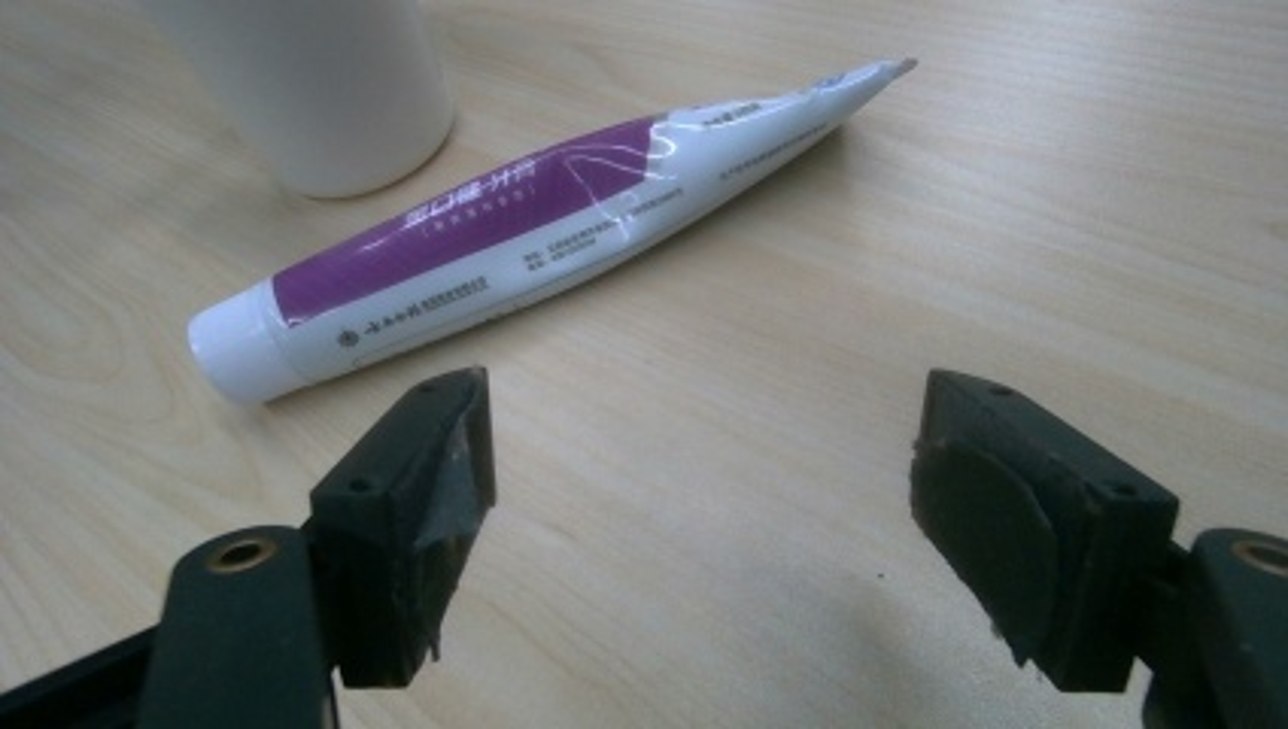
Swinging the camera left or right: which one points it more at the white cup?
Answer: left
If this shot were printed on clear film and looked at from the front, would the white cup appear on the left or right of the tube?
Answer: left
